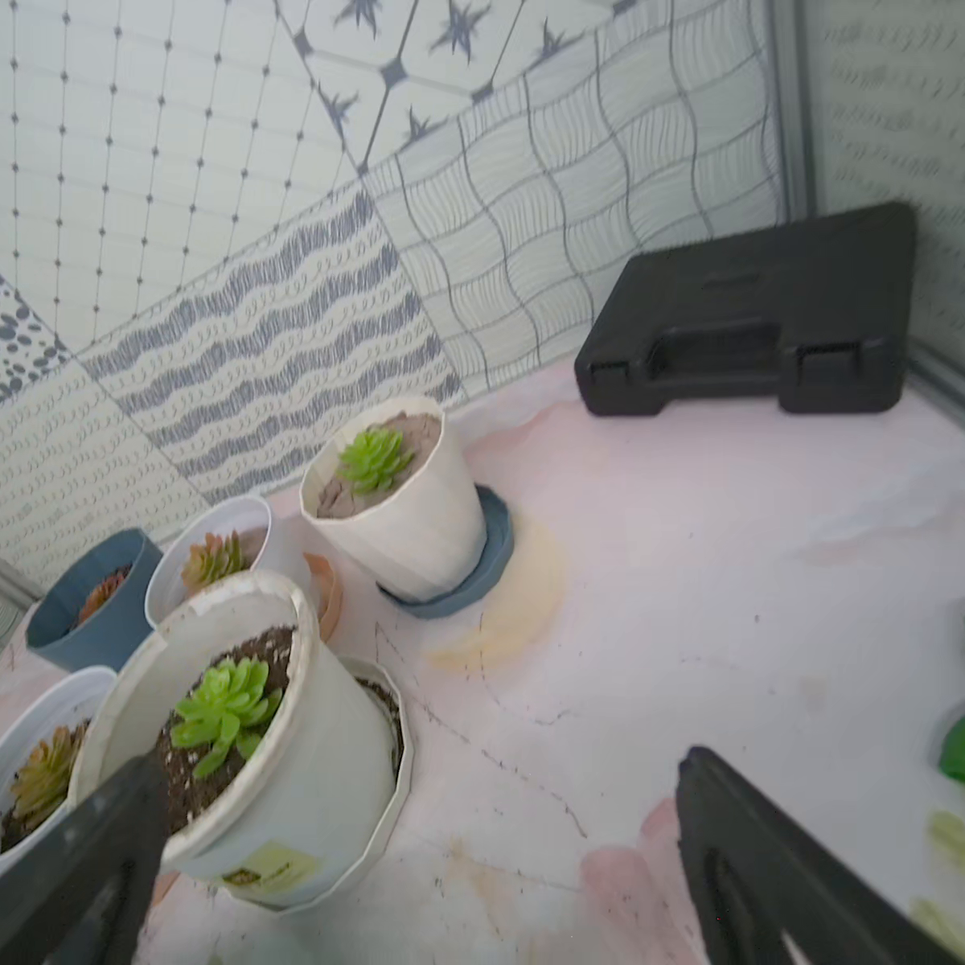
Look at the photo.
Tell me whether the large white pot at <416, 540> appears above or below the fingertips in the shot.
Above
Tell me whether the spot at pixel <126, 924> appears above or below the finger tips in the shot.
Below
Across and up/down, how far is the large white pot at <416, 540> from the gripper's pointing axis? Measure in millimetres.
1 mm to the right; 138 mm down
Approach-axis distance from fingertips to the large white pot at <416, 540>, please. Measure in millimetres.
About 281 mm
